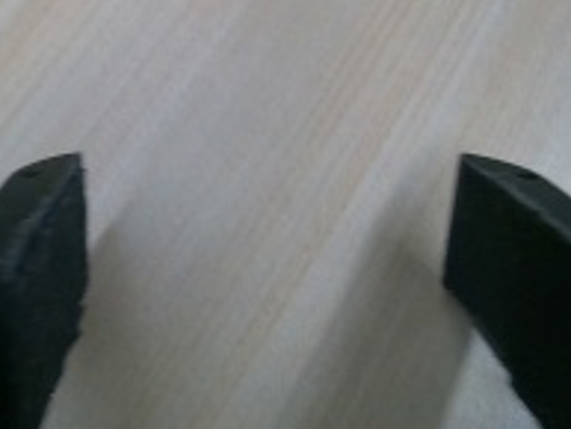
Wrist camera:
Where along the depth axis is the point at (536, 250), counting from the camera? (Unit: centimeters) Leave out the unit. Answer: 8.0
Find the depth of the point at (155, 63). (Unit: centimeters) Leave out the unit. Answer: 12.3
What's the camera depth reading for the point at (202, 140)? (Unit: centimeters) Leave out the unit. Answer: 11.8
